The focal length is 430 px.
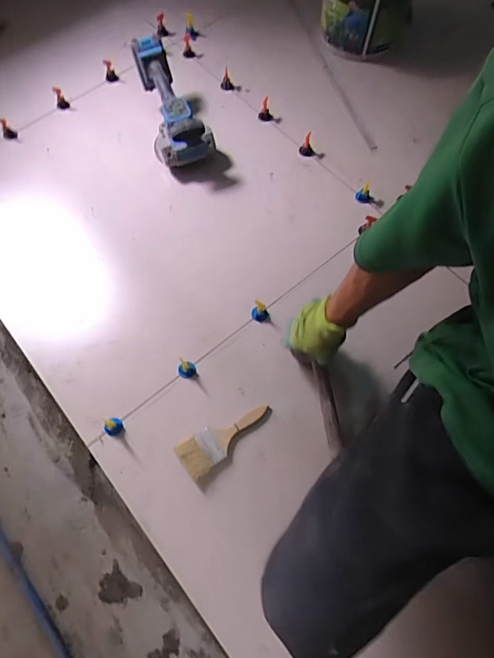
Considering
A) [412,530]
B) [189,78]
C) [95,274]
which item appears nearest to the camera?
[412,530]

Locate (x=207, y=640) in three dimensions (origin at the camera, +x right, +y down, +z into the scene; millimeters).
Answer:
(-66, 503, 686)

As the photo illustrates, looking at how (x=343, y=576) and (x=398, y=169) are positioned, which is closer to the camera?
(x=343, y=576)

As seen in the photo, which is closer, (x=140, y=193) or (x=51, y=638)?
(x=51, y=638)

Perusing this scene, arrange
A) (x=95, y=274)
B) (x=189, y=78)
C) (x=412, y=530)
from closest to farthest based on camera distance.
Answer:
1. (x=412, y=530)
2. (x=95, y=274)
3. (x=189, y=78)

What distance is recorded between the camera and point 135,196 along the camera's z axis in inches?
39.17

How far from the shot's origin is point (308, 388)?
0.801m

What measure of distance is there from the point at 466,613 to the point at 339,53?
119.6 centimetres

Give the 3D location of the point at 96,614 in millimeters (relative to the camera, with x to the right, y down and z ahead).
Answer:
(-249, 471, 695)

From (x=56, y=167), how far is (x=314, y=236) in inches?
24.93

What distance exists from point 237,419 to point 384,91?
2.812 ft

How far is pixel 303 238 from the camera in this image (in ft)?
3.069

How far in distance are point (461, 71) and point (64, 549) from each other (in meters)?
1.355

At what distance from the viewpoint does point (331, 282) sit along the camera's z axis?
0.886 metres

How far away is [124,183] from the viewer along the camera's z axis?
1018 millimetres

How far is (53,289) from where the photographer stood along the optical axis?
91.4 centimetres

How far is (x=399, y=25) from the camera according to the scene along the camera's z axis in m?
1.038

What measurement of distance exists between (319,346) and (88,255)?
0.567 metres

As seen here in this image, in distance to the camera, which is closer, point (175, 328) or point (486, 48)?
point (175, 328)

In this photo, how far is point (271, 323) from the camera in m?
0.863

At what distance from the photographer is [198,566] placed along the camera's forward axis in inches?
27.46

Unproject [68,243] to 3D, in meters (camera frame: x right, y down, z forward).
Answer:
(-0.405, -0.193, 0.965)

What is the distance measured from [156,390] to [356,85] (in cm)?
87.8
